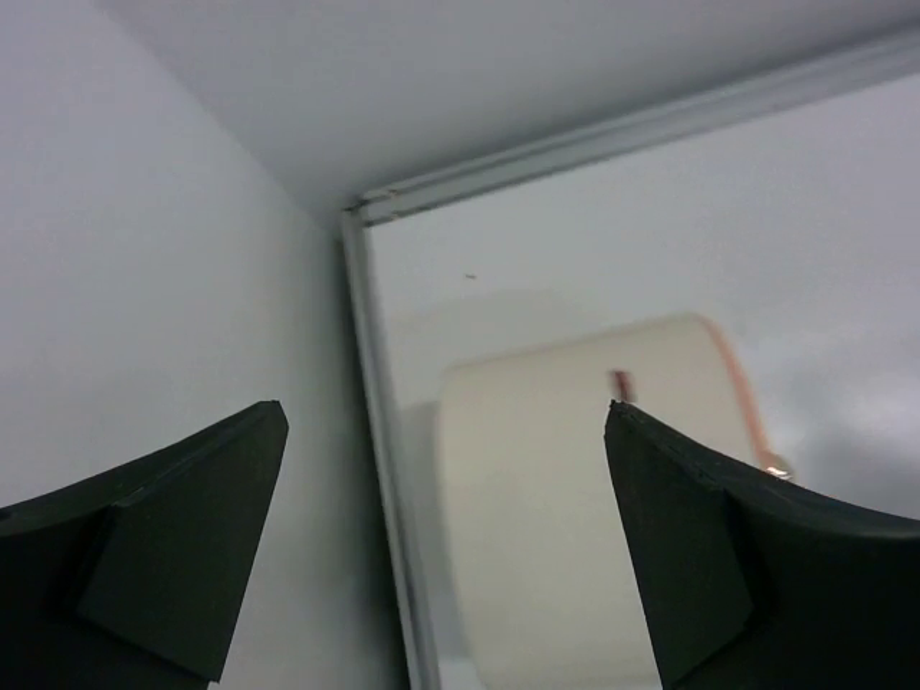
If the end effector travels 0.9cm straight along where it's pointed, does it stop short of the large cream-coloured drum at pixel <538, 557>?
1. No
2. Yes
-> 2
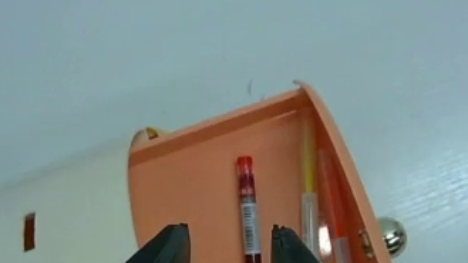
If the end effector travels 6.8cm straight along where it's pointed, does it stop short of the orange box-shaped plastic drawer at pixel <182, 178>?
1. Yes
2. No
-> 1
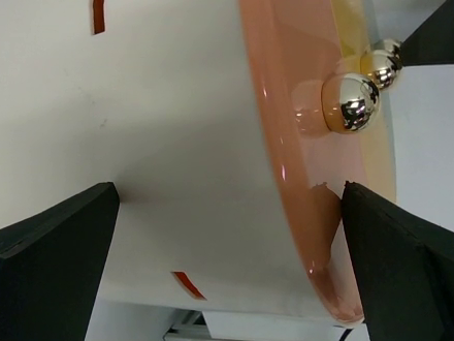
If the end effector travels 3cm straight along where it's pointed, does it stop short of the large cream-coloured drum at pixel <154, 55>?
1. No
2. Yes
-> 1
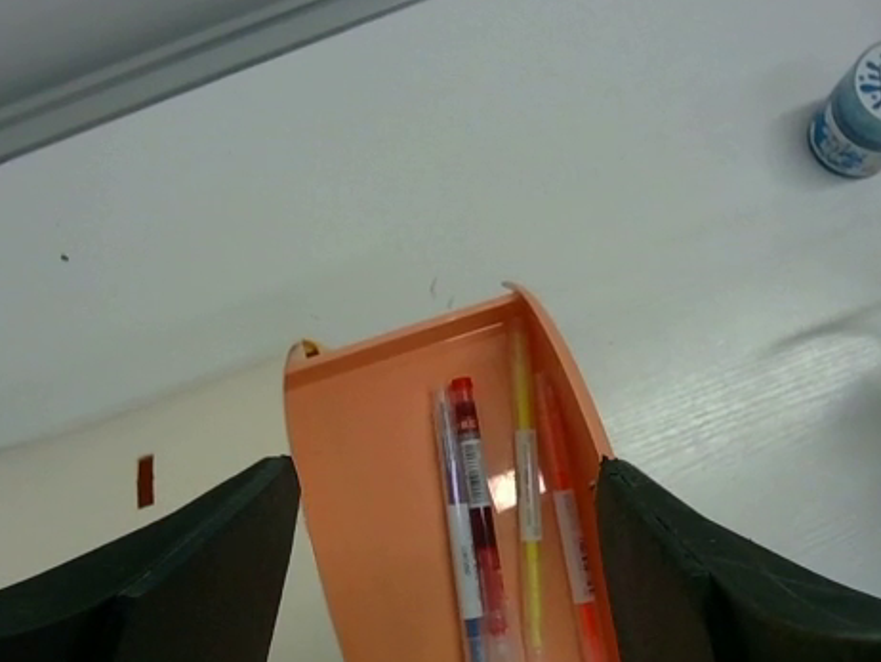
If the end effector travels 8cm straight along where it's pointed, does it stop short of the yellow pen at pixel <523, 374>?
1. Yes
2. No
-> 1
